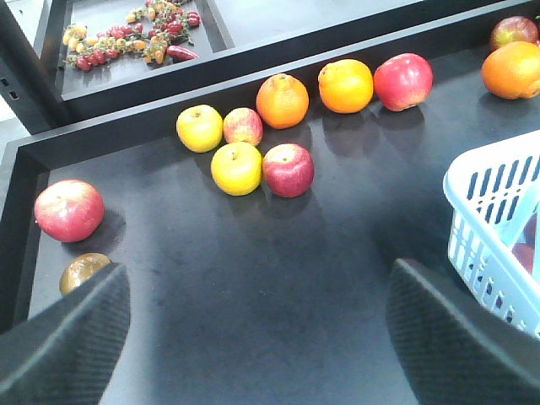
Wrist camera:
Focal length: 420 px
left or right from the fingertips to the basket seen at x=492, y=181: right
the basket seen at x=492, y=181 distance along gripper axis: 13 in
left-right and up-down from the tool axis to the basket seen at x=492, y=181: right by 10 in, down by 4 in
